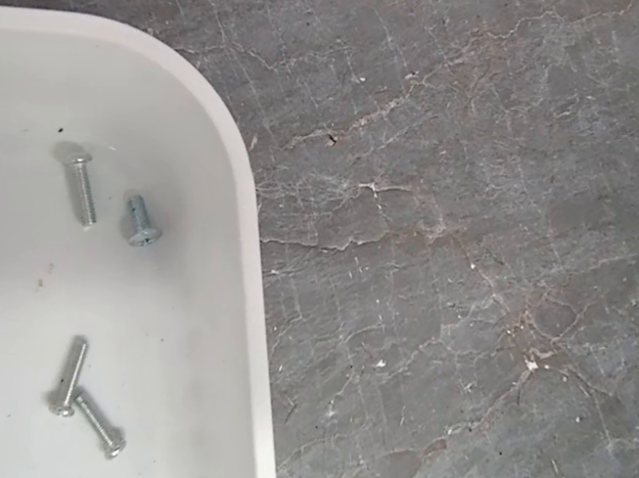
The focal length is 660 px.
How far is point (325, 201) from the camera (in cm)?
25.8
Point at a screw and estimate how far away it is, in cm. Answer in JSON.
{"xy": [79, 397], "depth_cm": 21.5}
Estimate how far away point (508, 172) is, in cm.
29.0
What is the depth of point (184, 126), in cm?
19.3
